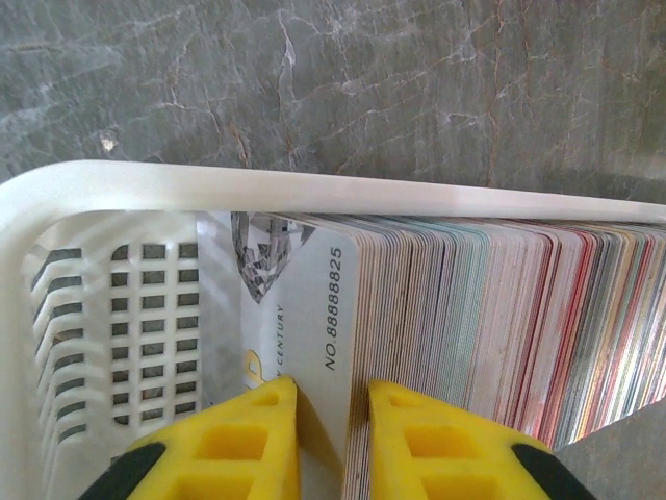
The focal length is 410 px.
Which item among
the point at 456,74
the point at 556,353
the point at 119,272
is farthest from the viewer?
the point at 456,74

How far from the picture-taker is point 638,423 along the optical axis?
36.1 centimetres

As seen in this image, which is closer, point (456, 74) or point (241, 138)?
point (241, 138)

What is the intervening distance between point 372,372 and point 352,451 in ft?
0.060

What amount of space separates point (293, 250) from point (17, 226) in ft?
0.150

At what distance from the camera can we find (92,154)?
0.100m

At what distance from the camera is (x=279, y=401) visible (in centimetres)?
8.0

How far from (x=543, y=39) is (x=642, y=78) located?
0.090m

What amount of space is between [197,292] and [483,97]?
0.131m

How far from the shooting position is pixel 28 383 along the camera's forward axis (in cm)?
7.2

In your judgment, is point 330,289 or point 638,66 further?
point 638,66

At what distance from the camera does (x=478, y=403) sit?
0.114 metres

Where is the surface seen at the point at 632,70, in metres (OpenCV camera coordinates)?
(0.155, -0.092, 0.211)

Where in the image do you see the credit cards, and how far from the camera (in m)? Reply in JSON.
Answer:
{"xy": [500, 314], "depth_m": 0.109}

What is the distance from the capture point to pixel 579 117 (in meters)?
0.198

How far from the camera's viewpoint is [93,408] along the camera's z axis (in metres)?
0.113

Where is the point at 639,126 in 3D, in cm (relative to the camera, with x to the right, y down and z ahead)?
(17.2, -6.8, 23.0)

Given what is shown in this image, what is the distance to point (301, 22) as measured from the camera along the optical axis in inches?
4.64
